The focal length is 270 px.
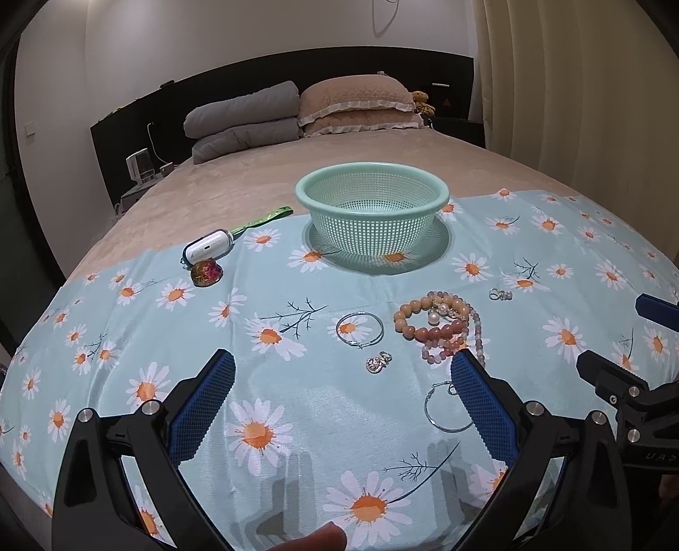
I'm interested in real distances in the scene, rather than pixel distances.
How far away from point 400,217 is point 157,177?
1.787 m

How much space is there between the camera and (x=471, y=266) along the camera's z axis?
0.314 meters

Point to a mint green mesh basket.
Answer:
[372, 197]

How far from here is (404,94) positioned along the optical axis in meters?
1.233

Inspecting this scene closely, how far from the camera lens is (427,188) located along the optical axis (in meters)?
0.380

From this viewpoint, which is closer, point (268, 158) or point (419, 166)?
point (419, 166)

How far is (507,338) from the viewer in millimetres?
218

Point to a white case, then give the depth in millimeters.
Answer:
[207,249], 369 millimeters

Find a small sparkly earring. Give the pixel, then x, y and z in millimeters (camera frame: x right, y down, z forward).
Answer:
(378, 362), at (33, 74, 220)

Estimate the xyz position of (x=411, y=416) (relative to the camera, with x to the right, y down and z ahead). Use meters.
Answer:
(0.054, 0.106, 0.178)

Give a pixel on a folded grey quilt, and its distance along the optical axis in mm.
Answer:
[242, 119], 1155 mm

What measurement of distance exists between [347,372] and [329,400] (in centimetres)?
3.0

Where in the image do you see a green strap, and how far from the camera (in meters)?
(264,219), 0.441 meters

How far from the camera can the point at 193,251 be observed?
0.360 meters

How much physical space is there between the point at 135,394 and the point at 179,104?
1928mm

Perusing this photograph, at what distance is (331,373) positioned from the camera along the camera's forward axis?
8.44 inches

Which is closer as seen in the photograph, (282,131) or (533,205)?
(533,205)

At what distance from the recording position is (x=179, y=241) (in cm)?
44.3

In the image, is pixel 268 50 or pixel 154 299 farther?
pixel 268 50

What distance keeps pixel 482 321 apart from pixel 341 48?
1877mm

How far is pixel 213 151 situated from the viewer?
46.98 inches

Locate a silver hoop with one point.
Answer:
[359,329]

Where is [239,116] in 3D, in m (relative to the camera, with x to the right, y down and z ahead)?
(-0.518, -0.820, 1.140)
